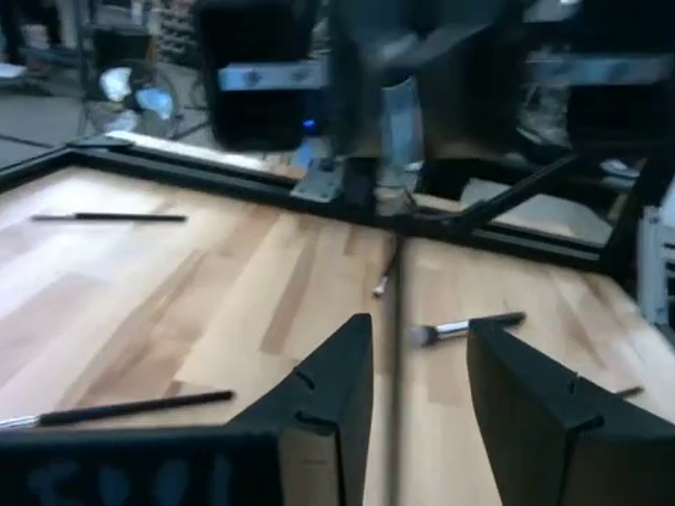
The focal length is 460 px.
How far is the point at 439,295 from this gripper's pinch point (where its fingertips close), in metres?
0.37

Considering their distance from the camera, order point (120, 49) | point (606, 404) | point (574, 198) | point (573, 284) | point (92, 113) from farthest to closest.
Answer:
point (120, 49) → point (92, 113) → point (574, 198) → point (573, 284) → point (606, 404)

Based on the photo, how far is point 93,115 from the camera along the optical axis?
9.923ft

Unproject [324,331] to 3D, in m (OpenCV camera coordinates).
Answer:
(-0.010, 0.065, 0.384)

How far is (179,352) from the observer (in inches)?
13.29

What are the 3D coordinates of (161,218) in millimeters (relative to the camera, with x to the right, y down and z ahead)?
(-190, -37, 518)

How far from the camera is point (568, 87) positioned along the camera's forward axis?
16.8 cm

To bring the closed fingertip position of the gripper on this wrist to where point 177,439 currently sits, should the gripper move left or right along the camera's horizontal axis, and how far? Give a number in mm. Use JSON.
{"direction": "left", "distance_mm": 34}

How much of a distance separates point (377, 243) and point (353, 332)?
466 millimetres

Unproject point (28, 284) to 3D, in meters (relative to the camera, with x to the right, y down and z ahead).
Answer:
(-0.240, 0.025, 0.380)

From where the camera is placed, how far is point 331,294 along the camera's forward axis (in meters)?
0.44

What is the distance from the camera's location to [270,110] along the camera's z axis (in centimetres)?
19.9

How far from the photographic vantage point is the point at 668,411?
1.159 feet

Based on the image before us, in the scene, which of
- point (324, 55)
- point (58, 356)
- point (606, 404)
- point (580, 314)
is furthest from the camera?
point (580, 314)

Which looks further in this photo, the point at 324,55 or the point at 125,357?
the point at 125,357

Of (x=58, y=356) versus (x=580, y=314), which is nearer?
(x=58, y=356)

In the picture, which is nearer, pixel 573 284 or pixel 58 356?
pixel 58 356

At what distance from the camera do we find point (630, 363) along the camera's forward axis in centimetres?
40.9

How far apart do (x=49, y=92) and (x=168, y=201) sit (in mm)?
3964

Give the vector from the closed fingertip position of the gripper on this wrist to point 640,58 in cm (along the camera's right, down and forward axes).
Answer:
(8.8, -9.1, 4.6)

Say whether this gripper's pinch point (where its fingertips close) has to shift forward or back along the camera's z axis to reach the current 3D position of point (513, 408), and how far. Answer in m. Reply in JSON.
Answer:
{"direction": "back", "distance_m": 0.034}

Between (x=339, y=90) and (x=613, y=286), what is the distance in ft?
1.78

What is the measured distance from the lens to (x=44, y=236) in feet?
1.47

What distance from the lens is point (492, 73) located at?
0.15 m

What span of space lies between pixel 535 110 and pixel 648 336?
0.42 metres

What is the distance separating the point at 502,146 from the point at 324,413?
13.3 cm

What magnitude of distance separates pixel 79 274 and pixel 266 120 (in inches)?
11.24
